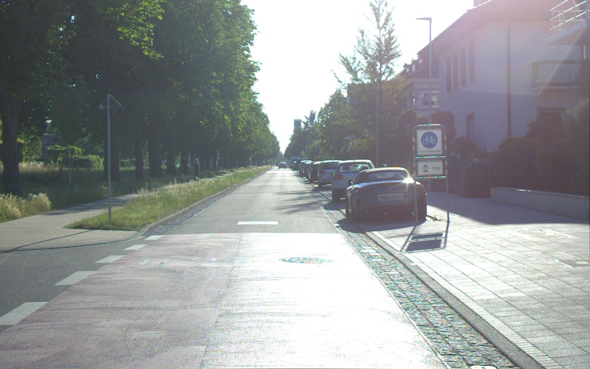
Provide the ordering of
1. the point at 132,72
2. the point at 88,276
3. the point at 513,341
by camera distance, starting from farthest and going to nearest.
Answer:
1. the point at 132,72
2. the point at 88,276
3. the point at 513,341

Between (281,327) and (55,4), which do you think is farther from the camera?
(55,4)

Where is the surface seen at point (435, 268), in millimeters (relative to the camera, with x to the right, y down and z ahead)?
(2007, 1222, 14815)

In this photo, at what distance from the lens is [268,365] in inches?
314

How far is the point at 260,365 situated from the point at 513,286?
16.9ft

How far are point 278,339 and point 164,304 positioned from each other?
2438 mm

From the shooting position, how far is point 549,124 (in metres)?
44.8

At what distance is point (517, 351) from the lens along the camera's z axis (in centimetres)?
859

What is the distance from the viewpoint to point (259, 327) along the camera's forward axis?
972cm

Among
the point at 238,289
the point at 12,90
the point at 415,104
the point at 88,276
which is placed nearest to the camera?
the point at 238,289

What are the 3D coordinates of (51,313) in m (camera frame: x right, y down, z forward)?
(-2.51, 1.36, 10.92)

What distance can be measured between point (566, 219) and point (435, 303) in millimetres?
12384

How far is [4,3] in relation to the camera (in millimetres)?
32222

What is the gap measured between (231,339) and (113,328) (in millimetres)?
1401

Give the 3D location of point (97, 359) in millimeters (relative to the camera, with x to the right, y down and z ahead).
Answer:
(-1551, 1402, 8345)

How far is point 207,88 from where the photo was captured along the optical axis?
177 ft

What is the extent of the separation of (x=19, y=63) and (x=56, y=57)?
1.25 meters

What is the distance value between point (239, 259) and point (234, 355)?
25.5ft

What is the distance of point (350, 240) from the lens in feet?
67.6

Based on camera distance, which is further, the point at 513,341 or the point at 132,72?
the point at 132,72

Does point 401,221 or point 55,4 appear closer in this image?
point 401,221

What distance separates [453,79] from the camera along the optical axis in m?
60.4

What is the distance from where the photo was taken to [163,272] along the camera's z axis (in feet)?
46.7
